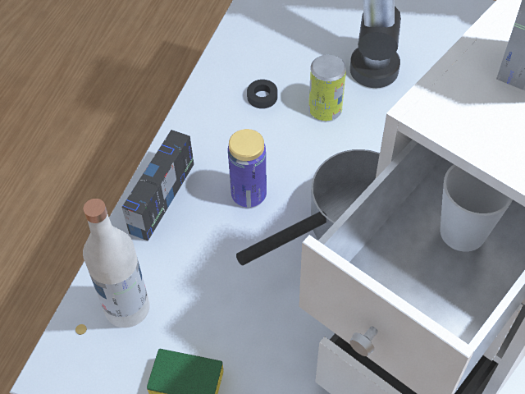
depth of the box at [158, 185]
=> 1.42 m.
For a two-finger grasp, how wide is the can at [326, 87]?
=> 0.06 m.
The can at [326, 87]: how long?
=> 0.13 m.
